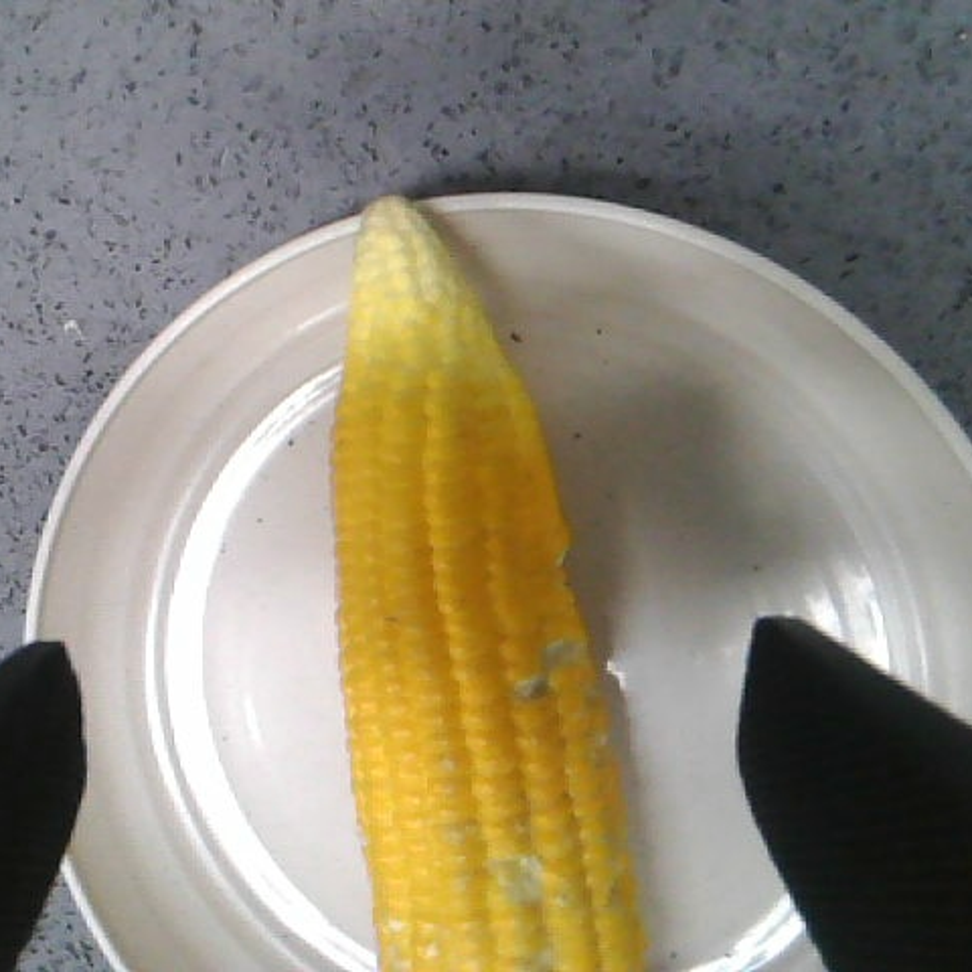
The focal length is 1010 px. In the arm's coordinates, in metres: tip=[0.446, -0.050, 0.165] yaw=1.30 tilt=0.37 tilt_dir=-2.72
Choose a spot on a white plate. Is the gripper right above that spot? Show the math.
White plate: at (754, 460)
Going straight down, the gripper lands at: (476, 598)
Error right in the picture ≈ 0.047 m
Error up in the picture ≈ 0.021 m
Picture right, in the arm's axes = (cos(yaw), sin(yaw)) = (cos(1.30), sin(1.30)) = (0.267, 0.964)
Picture up, in the arm's axes = (-sin(yaw), cos(yaw)) = (-0.964, 0.267)
Move = error right × picture right + error up × picture up = 0.047 × (0.267, 0.964) + 0.021 × (-0.964, 0.267) = (-0.008, 0.051) m
New position = tip + move = (0.446, -0.050) + (-0.008, 0.051) = (0.438, 0.001) m
Distance to move = √((-0.008)² + 0.051²) = 0.052 m
Lined up (within 0.02 m)? 0.052 ≥ 0.02, so no
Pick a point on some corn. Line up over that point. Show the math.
Corn: at (484, 768)
Going straight down, the gripper lands at: (476, 598)
Error right in the picture ≈ 0.002 m
Error up in the picture ≈ -0.029 m
Picture right, in the arm's axes = (cos(yaw), sin(yaw)) = (cos(1.30), sin(1.30)) = (0.267, 0.964)
Picture up, in the arm's axes = (-sin(yaw), cos(yaw)) = (-0.964, 0.267)
Move = error right × picture right + error up × picture up = 0.002 × (0.267, 0.964) + (-0.029) × (-0.964, 0.267) = (0.028, -0.006) m
New position = tip + move = (0.446, -0.050) + (0.028, -0.006) = (0.474, -0.056) m
Distance to move = √(0.028² + (-0.006)²) = 0.029 m
Lined up already (within 0.02 m)? 0.029 ≥ 0.02, so no
